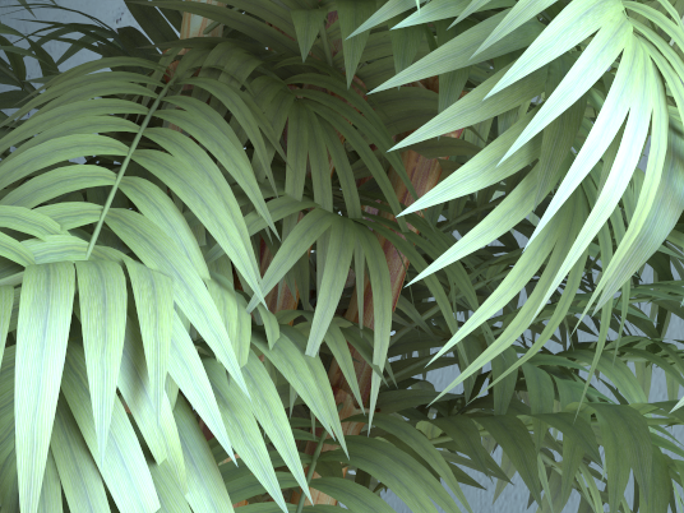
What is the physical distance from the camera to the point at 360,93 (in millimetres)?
570

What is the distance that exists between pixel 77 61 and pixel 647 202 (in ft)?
6.16

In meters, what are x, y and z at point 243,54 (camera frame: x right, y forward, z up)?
(-0.05, 0.55, 0.10)

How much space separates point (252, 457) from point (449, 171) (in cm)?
29

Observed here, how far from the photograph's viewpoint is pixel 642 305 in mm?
1594

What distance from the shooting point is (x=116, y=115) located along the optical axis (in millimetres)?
714

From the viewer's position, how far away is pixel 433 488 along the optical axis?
48cm

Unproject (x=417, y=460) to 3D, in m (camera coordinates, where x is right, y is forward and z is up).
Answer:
(0.04, 0.52, -0.09)

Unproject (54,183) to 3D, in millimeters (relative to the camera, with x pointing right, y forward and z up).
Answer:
(-100, 403, 26)

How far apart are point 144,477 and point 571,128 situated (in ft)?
0.63

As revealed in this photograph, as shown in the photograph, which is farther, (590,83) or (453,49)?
(453,49)

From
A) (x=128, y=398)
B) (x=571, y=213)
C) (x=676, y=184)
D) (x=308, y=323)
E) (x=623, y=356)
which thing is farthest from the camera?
(x=623, y=356)

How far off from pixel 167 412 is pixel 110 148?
123 mm

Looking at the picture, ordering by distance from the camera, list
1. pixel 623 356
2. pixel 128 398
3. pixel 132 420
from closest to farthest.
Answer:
pixel 128 398 → pixel 132 420 → pixel 623 356

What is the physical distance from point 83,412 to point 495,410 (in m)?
0.26

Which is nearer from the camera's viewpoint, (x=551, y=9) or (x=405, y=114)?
(x=551, y=9)

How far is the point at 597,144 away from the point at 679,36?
0.08 m

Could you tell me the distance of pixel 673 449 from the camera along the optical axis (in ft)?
1.79

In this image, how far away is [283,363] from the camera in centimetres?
41

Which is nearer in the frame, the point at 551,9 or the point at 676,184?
the point at 676,184

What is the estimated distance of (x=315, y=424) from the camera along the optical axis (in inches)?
21.6

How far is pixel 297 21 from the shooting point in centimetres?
48

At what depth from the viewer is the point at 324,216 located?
0.48 metres
